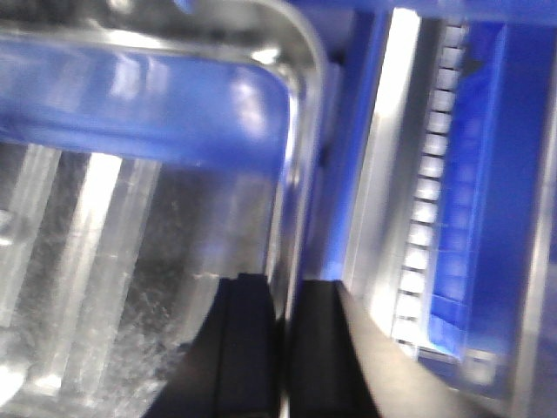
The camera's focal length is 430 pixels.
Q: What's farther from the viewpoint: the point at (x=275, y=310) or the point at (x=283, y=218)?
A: The point at (x=283, y=218).
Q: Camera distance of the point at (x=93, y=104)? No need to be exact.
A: 26 centimeters.
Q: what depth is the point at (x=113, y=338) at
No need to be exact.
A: 26 centimeters.
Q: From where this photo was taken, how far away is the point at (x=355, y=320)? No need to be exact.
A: 10 centimeters.
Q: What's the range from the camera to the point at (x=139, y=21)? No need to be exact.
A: 23 centimeters.
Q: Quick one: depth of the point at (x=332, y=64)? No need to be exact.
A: 27 centimeters.
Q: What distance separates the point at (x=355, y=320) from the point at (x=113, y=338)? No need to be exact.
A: 21 centimeters.
